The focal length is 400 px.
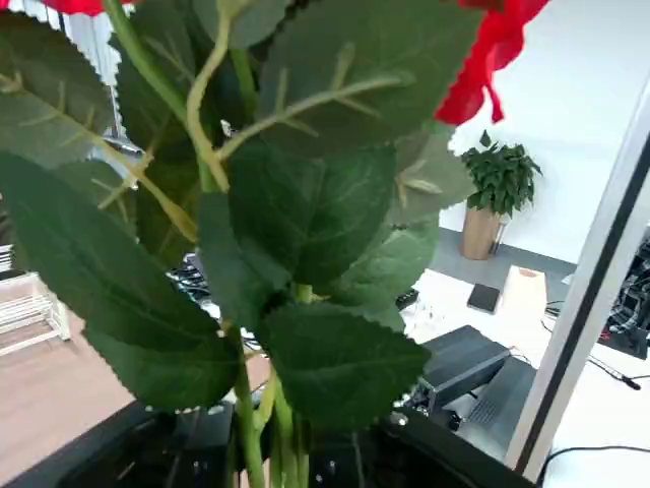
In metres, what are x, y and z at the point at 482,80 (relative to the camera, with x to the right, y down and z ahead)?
(0.039, -0.042, 0.097)

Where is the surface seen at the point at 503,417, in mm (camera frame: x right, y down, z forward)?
(296, 281, 656)

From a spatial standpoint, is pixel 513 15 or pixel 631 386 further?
pixel 631 386

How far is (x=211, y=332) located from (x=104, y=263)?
2.3 centimetres

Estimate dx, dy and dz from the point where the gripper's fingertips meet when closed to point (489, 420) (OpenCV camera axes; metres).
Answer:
(0.277, 0.232, 0.491)

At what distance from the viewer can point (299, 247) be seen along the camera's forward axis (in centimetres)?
7.2

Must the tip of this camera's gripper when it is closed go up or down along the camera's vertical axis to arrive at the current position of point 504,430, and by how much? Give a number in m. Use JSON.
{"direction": "down", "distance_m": 0.241}

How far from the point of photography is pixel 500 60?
97 millimetres

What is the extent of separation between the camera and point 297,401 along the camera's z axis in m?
0.073

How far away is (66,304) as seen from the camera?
6.5 cm

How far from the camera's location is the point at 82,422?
0.631m

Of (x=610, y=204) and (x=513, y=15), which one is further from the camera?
(x=610, y=204)

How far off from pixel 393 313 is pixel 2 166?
0.078 meters

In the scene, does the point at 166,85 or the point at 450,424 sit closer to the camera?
the point at 166,85

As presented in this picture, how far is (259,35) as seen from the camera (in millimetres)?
63

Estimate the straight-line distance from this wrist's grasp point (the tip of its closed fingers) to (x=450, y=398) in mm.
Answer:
662

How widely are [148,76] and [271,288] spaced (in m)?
0.044

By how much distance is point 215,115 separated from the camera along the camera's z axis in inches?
2.85

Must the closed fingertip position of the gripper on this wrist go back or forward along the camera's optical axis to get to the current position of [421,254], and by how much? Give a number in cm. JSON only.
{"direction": "back", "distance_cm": 6.1}

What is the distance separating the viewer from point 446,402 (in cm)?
72.8

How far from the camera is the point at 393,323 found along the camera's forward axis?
0.307 feet

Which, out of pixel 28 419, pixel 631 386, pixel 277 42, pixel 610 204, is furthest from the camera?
pixel 631 386

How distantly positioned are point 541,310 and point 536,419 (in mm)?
639

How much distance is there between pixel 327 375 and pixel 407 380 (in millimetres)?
13

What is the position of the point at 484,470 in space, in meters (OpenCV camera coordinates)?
(0.034, 0.048, 0.085)

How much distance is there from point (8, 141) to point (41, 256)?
0.032 m

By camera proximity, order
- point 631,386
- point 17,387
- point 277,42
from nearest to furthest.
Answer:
point 277,42
point 17,387
point 631,386
